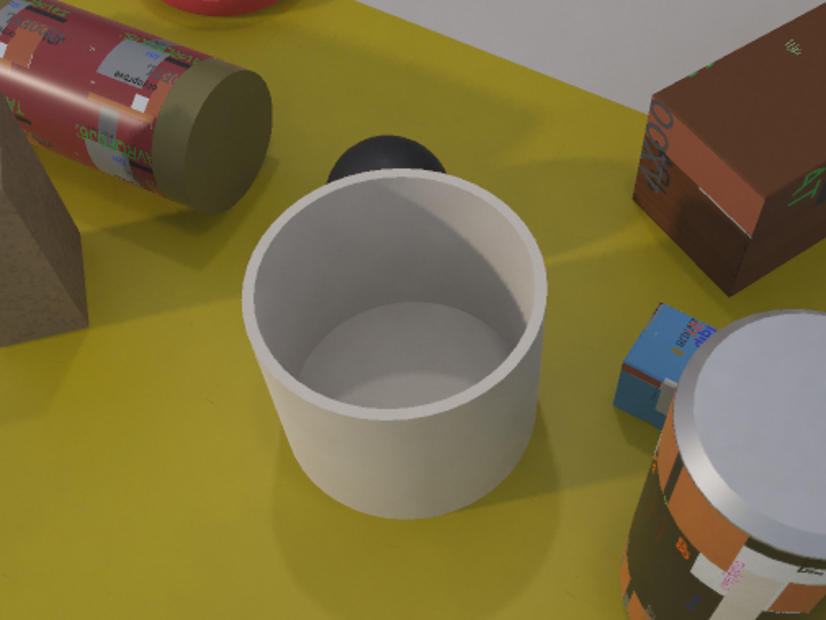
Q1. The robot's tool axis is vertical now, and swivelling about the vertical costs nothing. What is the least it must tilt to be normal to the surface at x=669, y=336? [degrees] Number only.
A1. 0

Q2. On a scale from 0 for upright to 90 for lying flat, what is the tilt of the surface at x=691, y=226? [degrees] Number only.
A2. 0

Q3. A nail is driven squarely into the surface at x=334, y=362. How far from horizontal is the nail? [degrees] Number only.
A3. 90

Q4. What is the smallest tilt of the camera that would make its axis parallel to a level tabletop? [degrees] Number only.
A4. 56

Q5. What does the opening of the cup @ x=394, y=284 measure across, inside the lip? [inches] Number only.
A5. 3.4

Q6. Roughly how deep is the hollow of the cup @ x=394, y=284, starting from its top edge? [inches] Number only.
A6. 2.9

